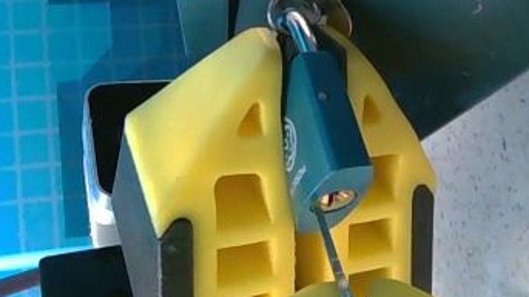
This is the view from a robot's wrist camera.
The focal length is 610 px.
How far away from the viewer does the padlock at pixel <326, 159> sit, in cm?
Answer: 9.6 cm
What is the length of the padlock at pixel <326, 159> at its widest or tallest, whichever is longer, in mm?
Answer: 39 mm
